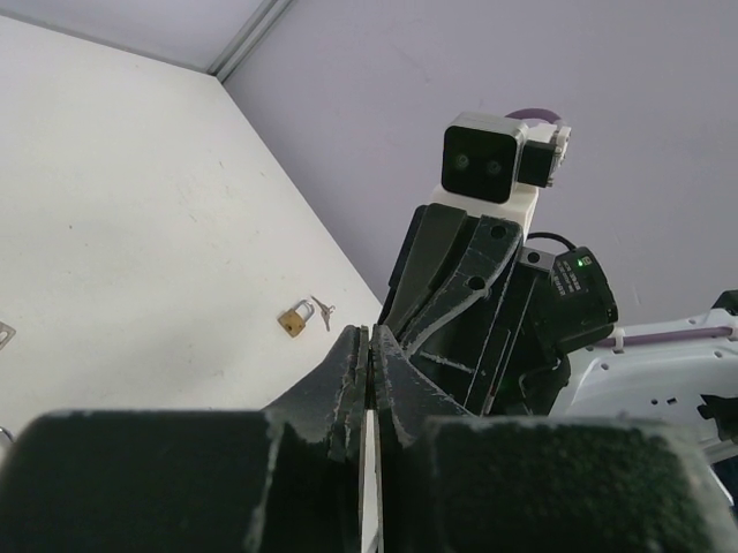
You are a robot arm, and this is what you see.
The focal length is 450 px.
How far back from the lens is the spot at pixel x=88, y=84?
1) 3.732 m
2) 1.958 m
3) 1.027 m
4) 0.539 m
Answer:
4
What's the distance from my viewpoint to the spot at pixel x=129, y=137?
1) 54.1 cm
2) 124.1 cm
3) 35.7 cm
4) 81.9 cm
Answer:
1
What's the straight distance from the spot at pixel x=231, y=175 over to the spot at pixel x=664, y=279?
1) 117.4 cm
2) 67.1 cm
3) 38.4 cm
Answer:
2
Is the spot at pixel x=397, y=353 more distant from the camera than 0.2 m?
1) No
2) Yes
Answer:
1
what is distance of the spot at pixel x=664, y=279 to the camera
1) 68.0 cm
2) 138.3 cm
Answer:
1
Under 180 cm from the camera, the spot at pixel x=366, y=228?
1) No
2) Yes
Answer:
2
